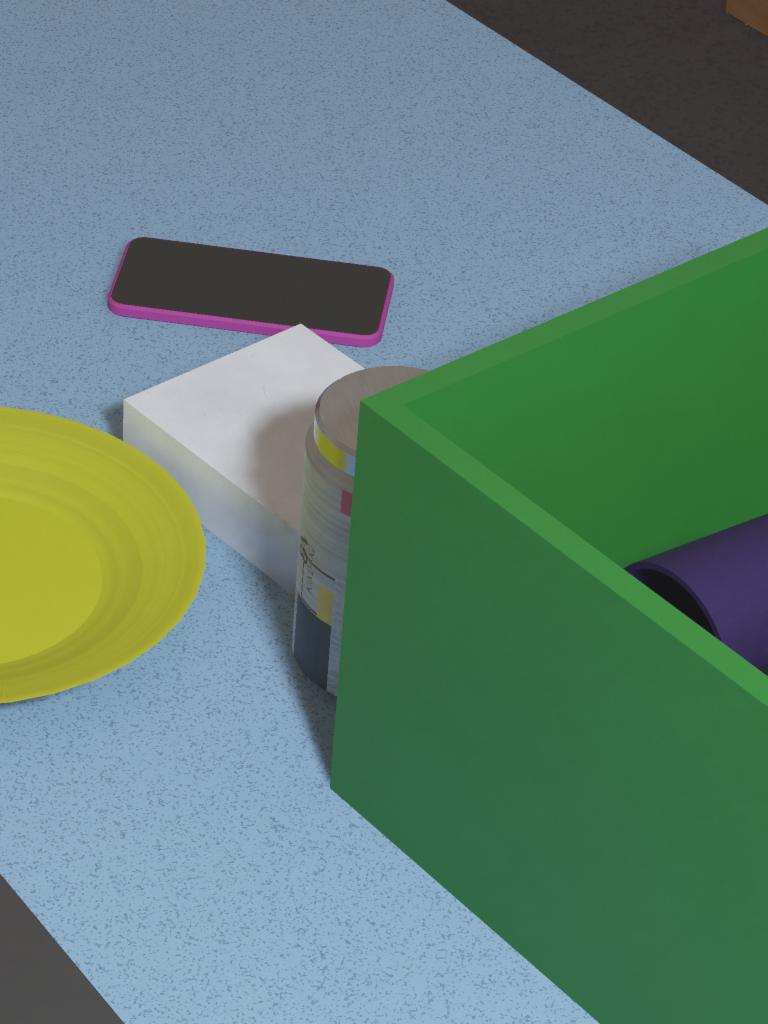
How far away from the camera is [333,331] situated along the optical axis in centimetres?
173.5

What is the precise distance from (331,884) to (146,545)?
243 millimetres

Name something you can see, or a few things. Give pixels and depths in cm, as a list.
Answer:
- phone (251, 291): 176.1 cm

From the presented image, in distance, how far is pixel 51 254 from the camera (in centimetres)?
179.2

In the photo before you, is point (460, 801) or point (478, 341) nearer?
point (460, 801)

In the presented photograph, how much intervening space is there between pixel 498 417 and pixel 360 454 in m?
0.071

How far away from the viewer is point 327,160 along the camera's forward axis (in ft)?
6.222

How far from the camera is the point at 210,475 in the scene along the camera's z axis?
62.02 inches

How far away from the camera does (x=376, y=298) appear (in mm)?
1764

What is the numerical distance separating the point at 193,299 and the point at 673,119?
2073 mm

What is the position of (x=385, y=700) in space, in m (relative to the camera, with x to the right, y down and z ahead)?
(0.001, 0.083, 1.383)

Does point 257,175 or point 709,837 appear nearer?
point 709,837

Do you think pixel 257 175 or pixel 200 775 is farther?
pixel 257 175

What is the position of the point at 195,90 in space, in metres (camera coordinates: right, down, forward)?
(-0.118, -0.264, 1.953)

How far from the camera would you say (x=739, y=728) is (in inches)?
46.93

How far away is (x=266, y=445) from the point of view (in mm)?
1588

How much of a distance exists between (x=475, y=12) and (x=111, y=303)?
2254 millimetres

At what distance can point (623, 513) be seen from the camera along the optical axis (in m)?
1.468
